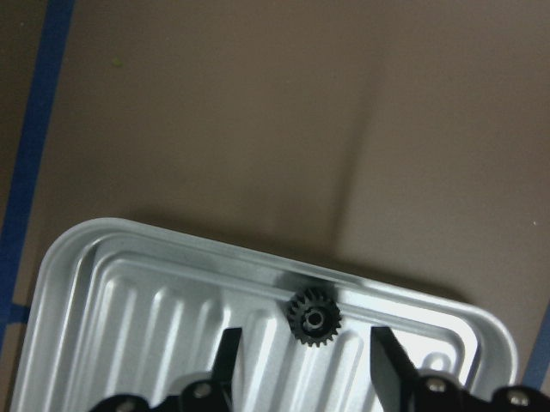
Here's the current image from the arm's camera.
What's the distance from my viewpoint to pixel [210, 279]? Pixel [210, 279] sits about 17.0 cm away.
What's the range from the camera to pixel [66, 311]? 16.6 cm from the camera.
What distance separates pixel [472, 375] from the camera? That's 17.8 cm.
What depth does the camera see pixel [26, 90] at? 16.1 cm from the camera.
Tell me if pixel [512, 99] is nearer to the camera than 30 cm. Yes
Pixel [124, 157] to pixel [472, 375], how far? That's roughly 17.9 cm.
